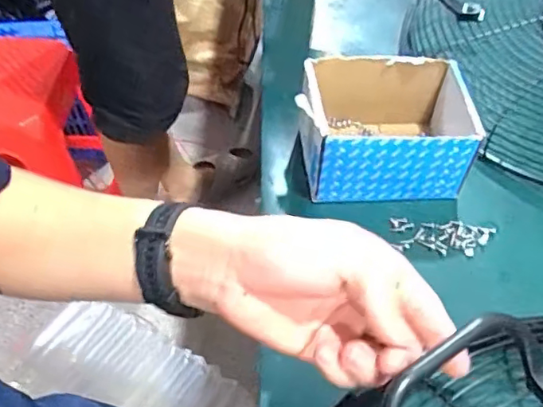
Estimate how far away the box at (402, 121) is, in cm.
47.1
